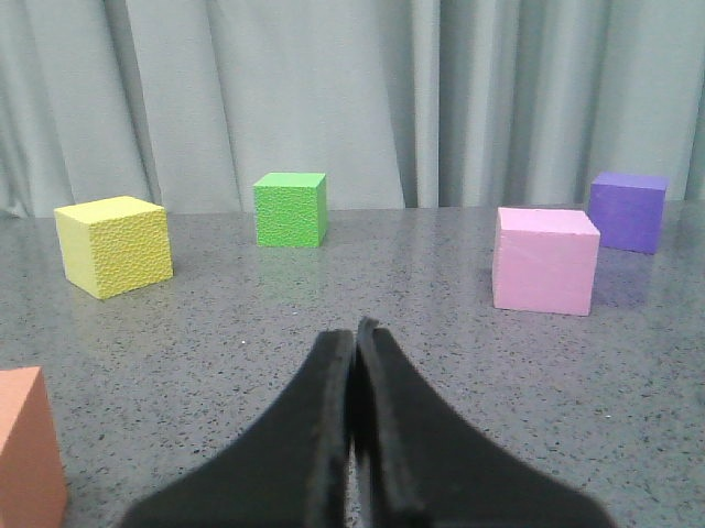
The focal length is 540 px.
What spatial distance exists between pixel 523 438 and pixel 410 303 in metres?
0.15

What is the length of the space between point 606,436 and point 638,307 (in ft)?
0.54

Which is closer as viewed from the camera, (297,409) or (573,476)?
(297,409)

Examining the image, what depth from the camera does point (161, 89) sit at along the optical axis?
587 millimetres

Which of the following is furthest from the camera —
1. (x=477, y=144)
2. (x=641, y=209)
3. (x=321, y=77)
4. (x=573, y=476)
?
(x=477, y=144)

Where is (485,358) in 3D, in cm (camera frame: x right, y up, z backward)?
(7.8, -7.0, -32.1)

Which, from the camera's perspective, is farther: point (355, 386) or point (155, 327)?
point (155, 327)

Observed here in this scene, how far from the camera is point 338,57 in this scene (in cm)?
60.2

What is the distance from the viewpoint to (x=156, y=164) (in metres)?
0.61

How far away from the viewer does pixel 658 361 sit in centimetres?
31.7

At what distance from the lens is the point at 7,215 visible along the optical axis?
24.39 inches

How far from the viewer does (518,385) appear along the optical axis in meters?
0.29

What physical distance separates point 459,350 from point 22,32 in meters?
0.55

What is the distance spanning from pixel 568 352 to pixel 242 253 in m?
0.29

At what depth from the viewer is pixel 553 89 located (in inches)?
25.02

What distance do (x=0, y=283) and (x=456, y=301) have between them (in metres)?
0.36

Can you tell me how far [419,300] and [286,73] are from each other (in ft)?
1.10

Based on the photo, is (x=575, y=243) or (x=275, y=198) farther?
(x=275, y=198)

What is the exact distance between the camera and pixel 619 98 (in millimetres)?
654

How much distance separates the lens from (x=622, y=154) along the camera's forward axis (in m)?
0.67

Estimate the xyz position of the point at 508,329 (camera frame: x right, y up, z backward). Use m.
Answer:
(0.102, -0.059, -0.355)

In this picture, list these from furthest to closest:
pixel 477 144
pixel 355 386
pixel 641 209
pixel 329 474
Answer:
pixel 477 144, pixel 641 209, pixel 355 386, pixel 329 474

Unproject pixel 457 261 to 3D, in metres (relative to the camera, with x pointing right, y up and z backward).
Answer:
(0.092, -0.019, -0.476)
